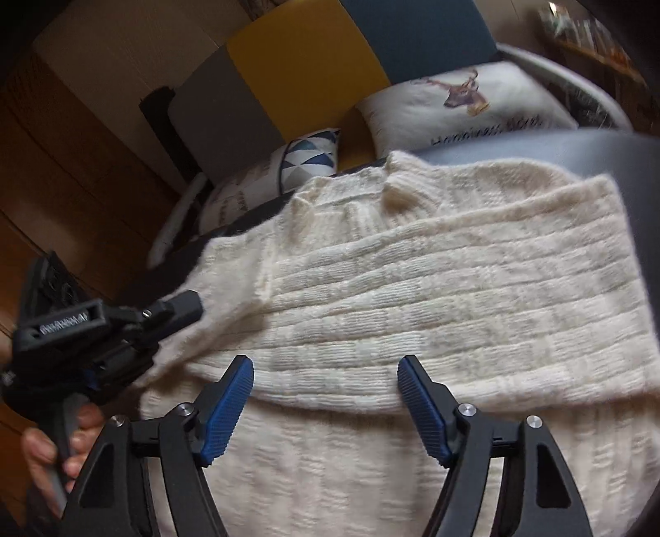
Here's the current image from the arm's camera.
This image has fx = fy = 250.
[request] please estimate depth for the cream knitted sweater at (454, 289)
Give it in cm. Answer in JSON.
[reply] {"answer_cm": 12.7}
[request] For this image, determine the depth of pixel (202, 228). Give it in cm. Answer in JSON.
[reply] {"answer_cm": 69.7}
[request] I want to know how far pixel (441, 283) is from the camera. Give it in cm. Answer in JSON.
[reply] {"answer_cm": 13.3}
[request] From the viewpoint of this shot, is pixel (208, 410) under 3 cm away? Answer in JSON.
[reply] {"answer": false}
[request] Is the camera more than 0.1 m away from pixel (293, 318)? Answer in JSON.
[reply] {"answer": true}
